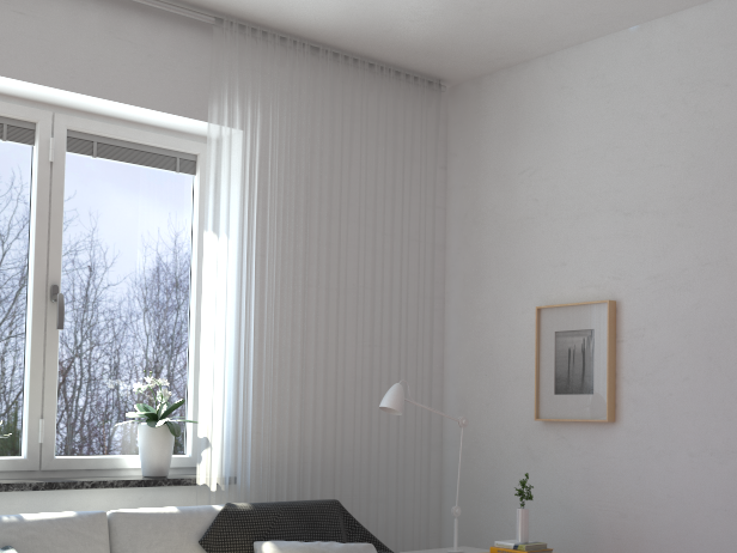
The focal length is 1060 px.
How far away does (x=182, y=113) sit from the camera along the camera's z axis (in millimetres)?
4593

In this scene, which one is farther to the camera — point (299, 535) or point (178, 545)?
point (299, 535)

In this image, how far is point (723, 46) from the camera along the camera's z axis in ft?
13.9

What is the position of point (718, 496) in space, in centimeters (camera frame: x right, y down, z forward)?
(137, 86, 402)

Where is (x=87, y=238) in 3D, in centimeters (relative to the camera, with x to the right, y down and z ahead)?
(-117, -15, 455)

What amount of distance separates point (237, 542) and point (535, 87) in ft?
8.24

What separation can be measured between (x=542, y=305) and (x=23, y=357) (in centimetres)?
225

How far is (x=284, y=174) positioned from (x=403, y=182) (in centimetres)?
69

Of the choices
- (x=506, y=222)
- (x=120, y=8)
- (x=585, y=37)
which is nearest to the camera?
(x=120, y=8)

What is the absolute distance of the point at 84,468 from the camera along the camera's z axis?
4398 mm

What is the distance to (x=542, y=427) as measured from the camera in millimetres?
4795

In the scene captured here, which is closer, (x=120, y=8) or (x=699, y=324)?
(x=699, y=324)

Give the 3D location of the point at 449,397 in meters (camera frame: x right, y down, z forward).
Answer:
(0.41, 0.61, 5.31)

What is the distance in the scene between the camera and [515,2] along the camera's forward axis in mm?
4426

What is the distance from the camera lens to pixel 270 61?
4.78 m

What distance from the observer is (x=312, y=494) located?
4.71 meters

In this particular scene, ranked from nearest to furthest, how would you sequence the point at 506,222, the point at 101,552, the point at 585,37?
1. the point at 101,552
2. the point at 585,37
3. the point at 506,222

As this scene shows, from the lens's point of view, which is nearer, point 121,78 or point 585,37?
point 121,78

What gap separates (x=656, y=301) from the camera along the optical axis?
4364 mm

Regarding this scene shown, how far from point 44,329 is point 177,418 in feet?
2.32

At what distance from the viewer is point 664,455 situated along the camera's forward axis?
4.25 m

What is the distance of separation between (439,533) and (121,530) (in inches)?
74.5

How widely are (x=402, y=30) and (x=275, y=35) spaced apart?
1.84 feet
